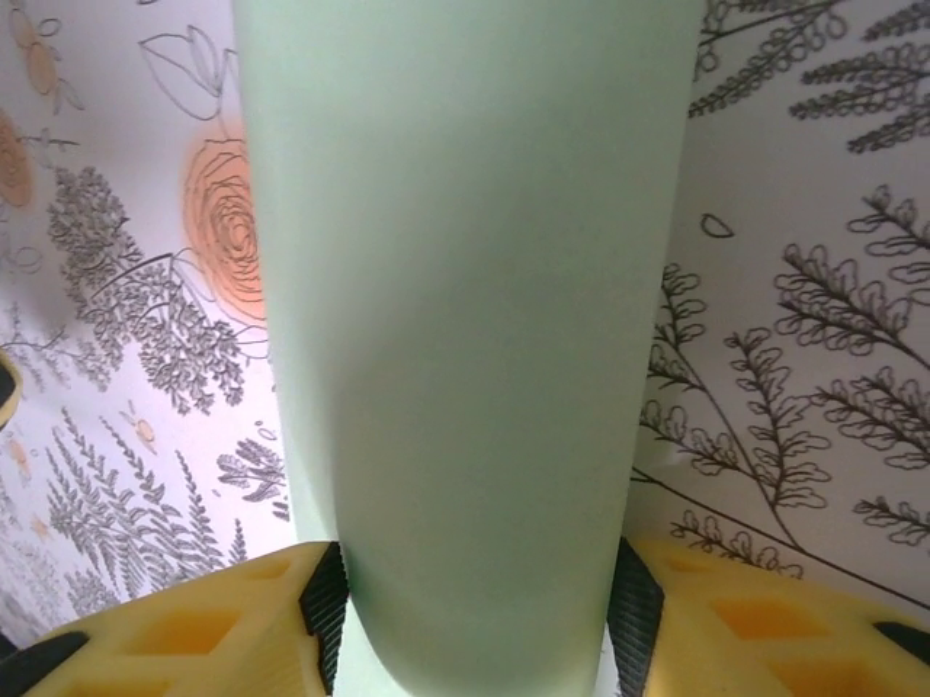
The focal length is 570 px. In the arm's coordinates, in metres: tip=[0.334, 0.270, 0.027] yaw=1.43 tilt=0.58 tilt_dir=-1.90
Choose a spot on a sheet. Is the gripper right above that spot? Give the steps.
Sheet: pixel (465, 291)
Spot straight below the gripper: (476, 564)
Gap right in the image ≈ 0.005 m
Gap up in the image ≈ 0.048 m
Image right, in the arm's axes = (cos(yaw), sin(yaw)) = (cos(1.43), sin(1.43)) = (0.140, 0.990)
Image up, in the arm's axes = (-sin(yaw), cos(yaw)) = (-0.990, 0.140)
Move = gap right * image right + gap up * image up = 0.005 * (0.140, 0.990) + 0.048 * (-0.990, 0.140) = (-0.047, 0.012) m
Goal = tip + move = (0.334, 0.270) + (-0.047, 0.012) = (0.287, 0.282) m
Distance to move = sqrt((-0.047)^2 + 0.012^2) = 0.049 m
Lined up (within 0.02 m)? 0.049 >= 0.02, so no
